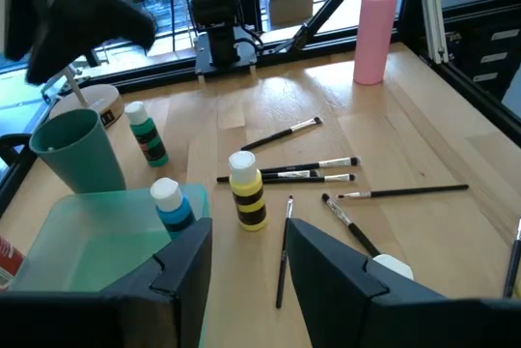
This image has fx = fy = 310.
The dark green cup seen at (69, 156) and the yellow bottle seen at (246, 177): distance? ~20.1 centimeters
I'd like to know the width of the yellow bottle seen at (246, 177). ~3.1 centimeters
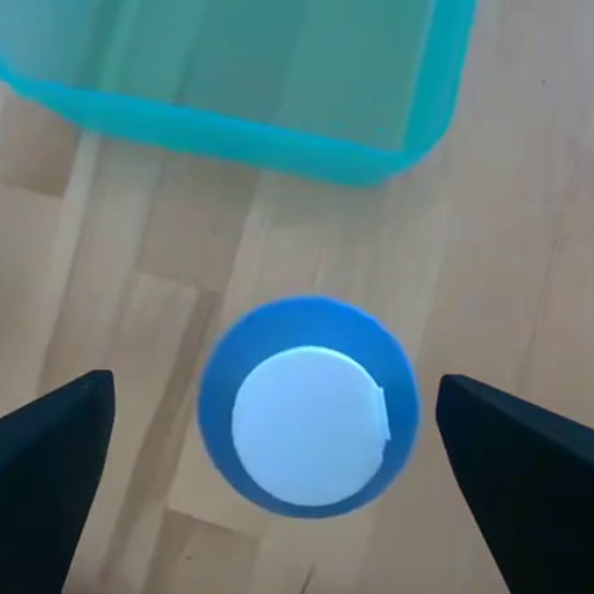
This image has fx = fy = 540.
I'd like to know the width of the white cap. ~2.7 centimeters
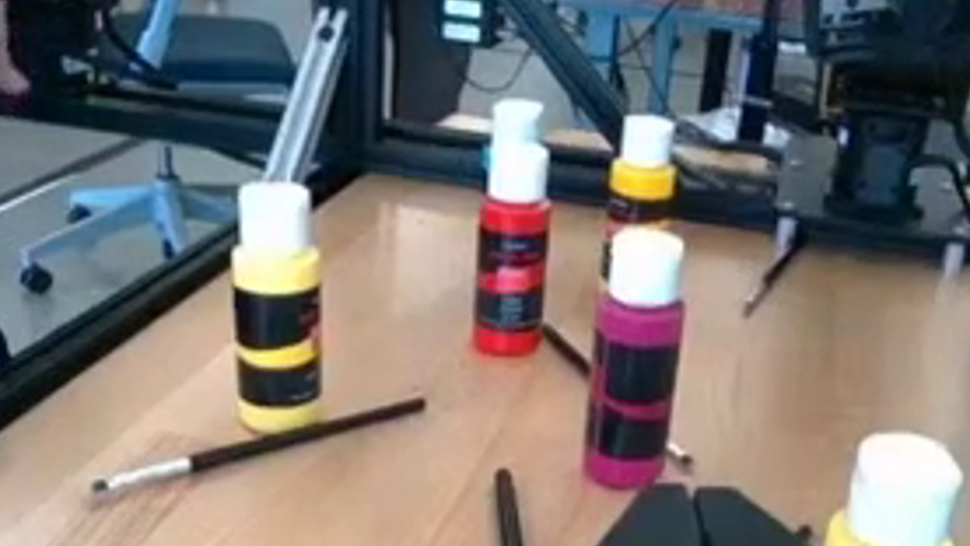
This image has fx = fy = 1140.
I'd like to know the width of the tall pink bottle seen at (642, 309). ~3.2 centimeters
